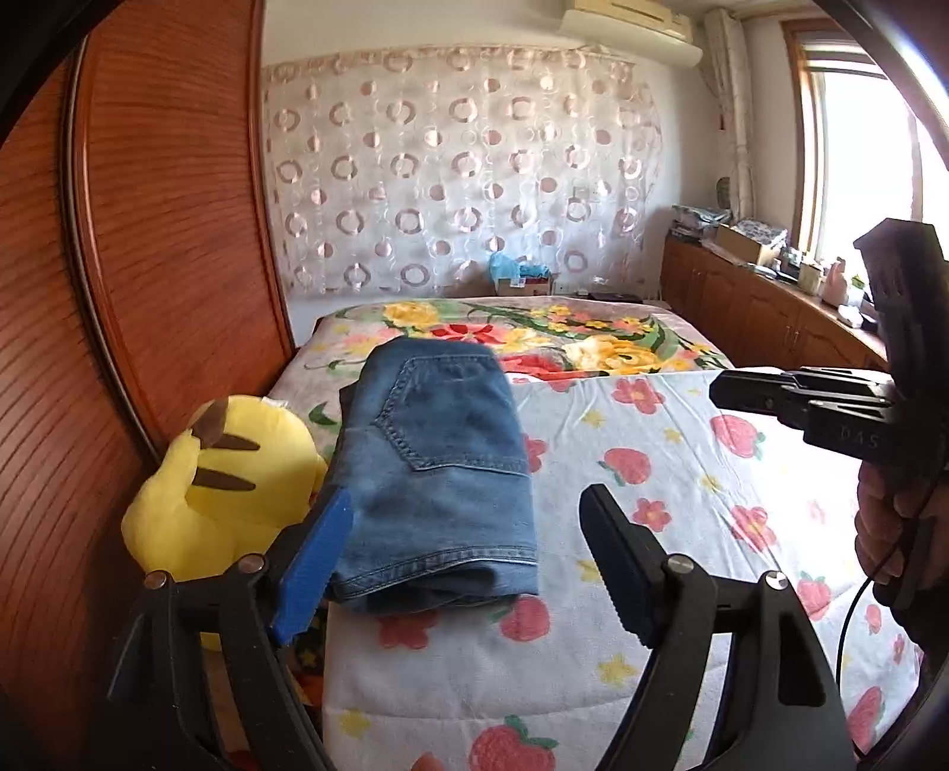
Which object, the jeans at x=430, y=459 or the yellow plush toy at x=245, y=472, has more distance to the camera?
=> The yellow plush toy
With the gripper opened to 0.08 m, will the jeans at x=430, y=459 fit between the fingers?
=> No
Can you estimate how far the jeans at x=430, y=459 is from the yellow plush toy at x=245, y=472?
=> ~0.306 m
